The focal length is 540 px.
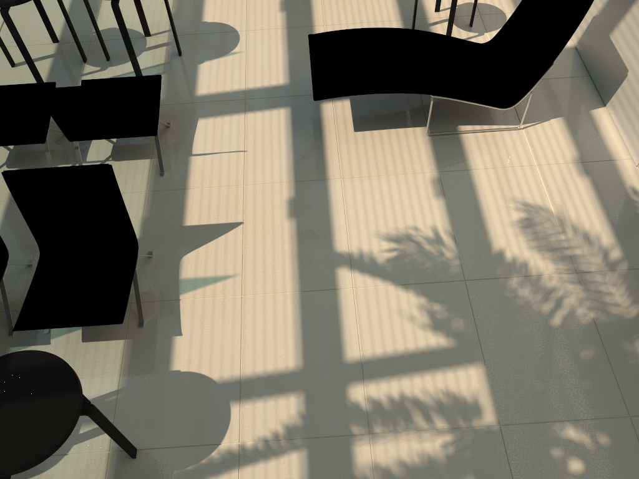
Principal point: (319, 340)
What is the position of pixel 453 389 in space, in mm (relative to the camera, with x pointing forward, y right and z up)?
(3560, 876, -320)

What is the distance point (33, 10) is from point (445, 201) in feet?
17.0

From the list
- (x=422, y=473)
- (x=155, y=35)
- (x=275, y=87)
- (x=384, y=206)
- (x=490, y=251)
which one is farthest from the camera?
(x=155, y=35)

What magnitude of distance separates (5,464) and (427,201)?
11.3 ft

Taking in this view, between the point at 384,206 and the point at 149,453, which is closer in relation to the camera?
the point at 149,453

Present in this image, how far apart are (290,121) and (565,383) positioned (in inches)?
129

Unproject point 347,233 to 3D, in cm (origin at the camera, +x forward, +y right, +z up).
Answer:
(427, 22, 84)

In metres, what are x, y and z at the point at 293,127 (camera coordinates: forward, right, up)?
(4.92, -0.23, 1.93)

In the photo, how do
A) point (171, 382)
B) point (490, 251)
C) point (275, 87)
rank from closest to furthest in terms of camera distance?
1. point (171, 382)
2. point (490, 251)
3. point (275, 87)

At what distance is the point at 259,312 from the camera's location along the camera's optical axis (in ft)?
12.9

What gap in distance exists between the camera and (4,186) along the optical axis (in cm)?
466

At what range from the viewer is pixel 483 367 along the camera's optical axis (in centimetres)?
363

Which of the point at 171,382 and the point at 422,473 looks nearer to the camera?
the point at 422,473

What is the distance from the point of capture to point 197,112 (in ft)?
16.6

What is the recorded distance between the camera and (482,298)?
3.91 metres

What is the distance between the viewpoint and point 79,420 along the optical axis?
3541 millimetres

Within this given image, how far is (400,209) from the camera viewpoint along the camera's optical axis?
437cm

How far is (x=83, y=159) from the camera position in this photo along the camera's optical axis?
189 inches

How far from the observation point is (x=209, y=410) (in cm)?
354

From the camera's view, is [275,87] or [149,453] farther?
[275,87]

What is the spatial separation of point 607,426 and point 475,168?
2.37 metres

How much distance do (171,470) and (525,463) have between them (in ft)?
7.10

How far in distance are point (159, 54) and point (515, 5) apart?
3.78 metres
